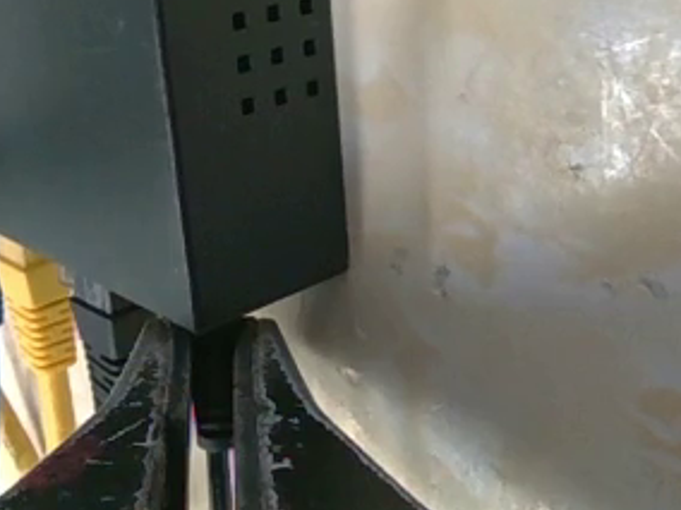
Query: What distance is the surface at column 298, row 221 from the camera at? Give it in centimetres.
Result: 13.1 cm
Query: the camera and the surface at column 80, row 106 more than 24 cm apart? Write 1 for yes and 0 for no.
Result: 0
Query: How much more remote from the camera is the surface at column 312, row 243 than the surface at column 502, row 142? Give it in centimetres.
Result: 2.1 cm
Query: distance from camera to the surface at column 531, row 427? Give it in centimetres.
Result: 12.3 cm
Query: How far is the surface at column 411, row 271 from me, looking through this camera? Give it in centimetres.
Result: 12.9 cm
Query: The surface at column 444, row 432 — depth? Give it in centimetres.
Result: 13.4 cm
